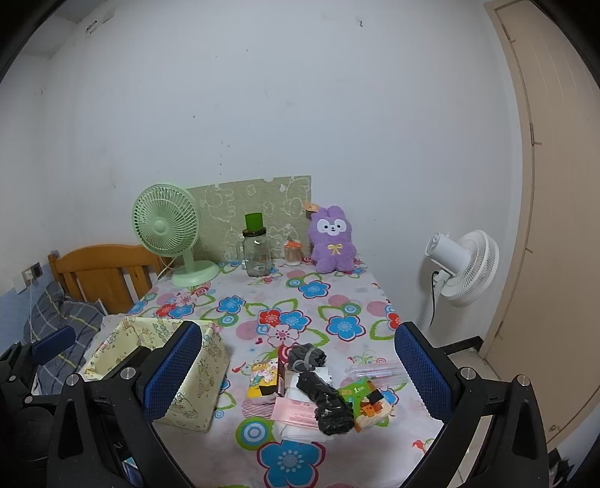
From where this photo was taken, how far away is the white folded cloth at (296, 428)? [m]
approximately 0.234 m
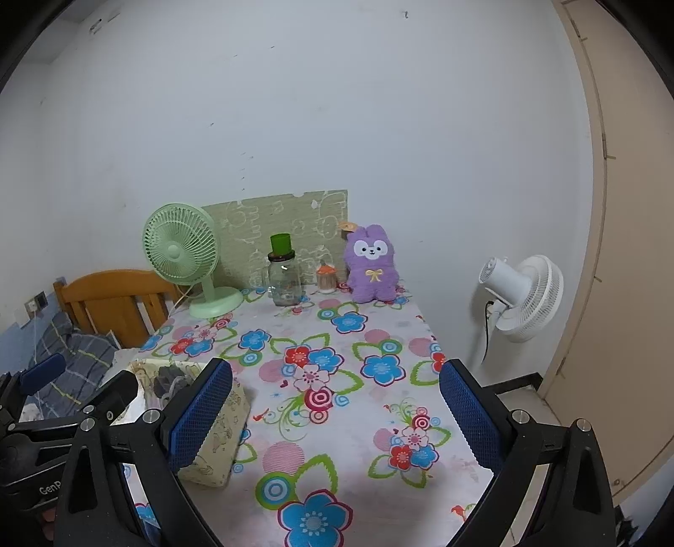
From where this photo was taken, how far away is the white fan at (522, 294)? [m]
approximately 0.624 m
